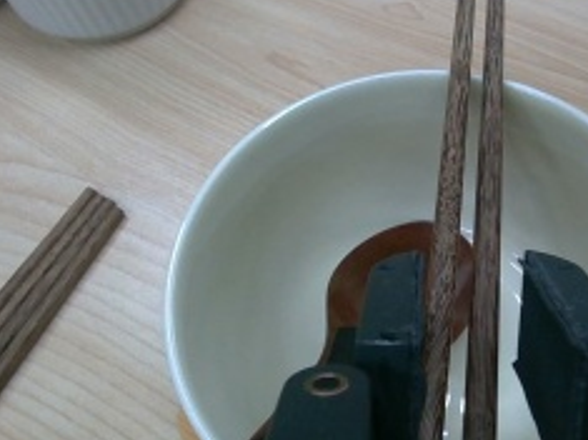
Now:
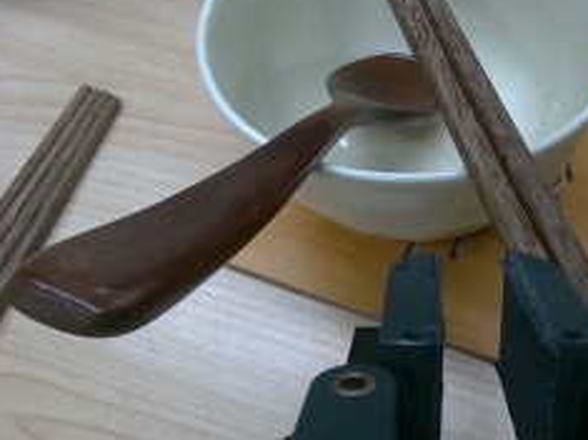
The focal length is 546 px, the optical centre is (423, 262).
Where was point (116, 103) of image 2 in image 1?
[117, 215]
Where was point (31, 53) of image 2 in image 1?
[47, 133]
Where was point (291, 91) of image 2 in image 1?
[291, 274]
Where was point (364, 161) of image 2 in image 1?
hidden
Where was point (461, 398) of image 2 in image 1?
out of view
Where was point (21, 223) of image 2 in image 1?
out of view
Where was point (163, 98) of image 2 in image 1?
[170, 214]
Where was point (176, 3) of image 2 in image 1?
[207, 93]
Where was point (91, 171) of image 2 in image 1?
[77, 295]
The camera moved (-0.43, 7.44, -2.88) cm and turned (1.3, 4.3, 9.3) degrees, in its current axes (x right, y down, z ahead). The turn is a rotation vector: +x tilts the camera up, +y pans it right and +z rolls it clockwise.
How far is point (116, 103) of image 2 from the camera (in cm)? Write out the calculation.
In image 1: (117, 215)
Lens distortion: small
With the camera's turn undone = (117, 215) rotated by (-1.3, -4.3, -9.3) degrees = (58, 281)
Parallax in y = 281 − 103 = 178 px
Pixels from centre = 281 − 262 = 19 px
Depth = (focal length × move down − pixels from centre × move ahead) ÷ parallax = (546 × 7.44 − 19 × (-2.88)) ÷ 178 = (4062.24 − (-54.72)) ÷ 178 = 4116.96 ÷ 178 = 23.1 cm
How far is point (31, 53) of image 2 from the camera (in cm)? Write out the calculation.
In image 1: (47, 133)
Lens distortion: small
With the camera's turn undone = (47, 133) rotated by (-1.3, -4.3, -9.3) degrees = (-31, 208)
Parallax in y = 208 − 53 = 155 px
Pixels from centre = 208 − 262 = -54 px
Depth = (focal length × move down − pixels from centre × move ahead) ÷ parallax = (546 × 7.44 − (-54) × (-2.88)) ÷ 155 = (4062.24 − 155.52) ÷ 155 = 3906.72 ÷ 155 = 25.2 cm
